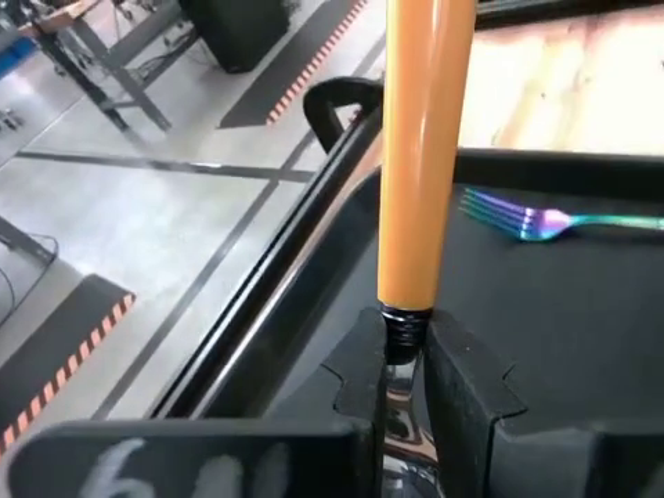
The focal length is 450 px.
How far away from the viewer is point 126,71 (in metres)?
3.021

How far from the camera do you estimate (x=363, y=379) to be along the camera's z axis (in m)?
0.068

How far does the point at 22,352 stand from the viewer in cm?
217.0

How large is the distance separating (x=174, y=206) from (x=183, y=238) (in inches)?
12.50

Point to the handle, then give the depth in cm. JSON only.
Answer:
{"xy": [426, 154], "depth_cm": 9.0}

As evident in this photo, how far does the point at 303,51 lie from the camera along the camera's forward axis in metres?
2.973

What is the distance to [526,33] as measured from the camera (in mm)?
440

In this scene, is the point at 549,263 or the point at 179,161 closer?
the point at 549,263

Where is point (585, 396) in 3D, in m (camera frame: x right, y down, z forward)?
(0.126, 0.073, 0.212)

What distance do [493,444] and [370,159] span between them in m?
0.378

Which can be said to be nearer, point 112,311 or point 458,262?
point 458,262

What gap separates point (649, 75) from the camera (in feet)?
1.081

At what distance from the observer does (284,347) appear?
0.319 metres

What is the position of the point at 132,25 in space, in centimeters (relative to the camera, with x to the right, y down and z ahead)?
(-140.3, -157.6, 326.2)

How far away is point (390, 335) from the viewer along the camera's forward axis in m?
0.103

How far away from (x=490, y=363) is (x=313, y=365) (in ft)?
0.775

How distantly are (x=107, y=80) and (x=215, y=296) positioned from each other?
262.5 centimetres

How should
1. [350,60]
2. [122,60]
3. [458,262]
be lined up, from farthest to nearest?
[122,60] → [350,60] → [458,262]
